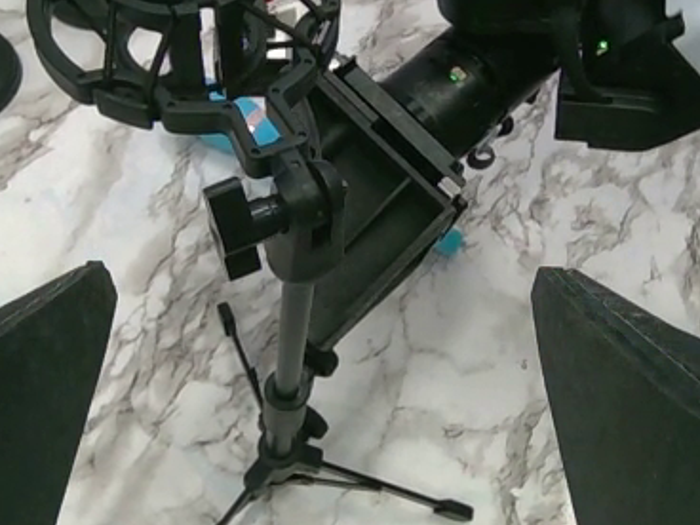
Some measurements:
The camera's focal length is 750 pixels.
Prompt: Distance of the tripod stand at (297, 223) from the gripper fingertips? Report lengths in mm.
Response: 41 mm

